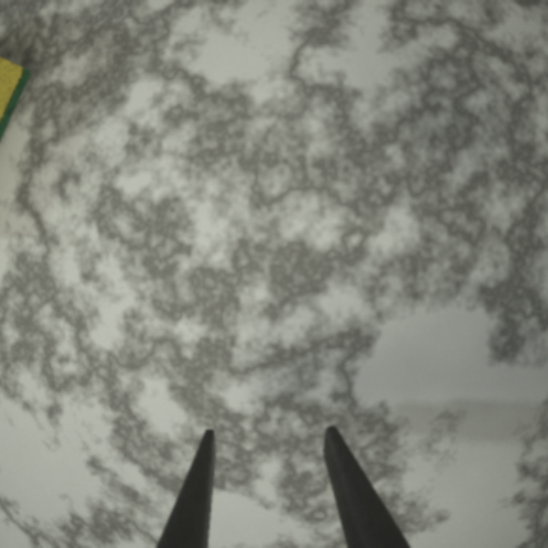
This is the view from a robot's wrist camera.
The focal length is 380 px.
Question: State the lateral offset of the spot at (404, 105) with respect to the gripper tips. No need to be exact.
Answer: Right by 54mm

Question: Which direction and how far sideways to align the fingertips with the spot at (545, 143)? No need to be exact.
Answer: Right by 119mm

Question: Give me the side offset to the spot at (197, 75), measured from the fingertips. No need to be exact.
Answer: Left by 31mm

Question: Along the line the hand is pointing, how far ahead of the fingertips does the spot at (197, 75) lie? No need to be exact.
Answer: 59mm

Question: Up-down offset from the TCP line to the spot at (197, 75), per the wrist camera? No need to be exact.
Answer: Up by 138mm

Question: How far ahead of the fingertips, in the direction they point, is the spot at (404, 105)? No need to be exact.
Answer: 37mm

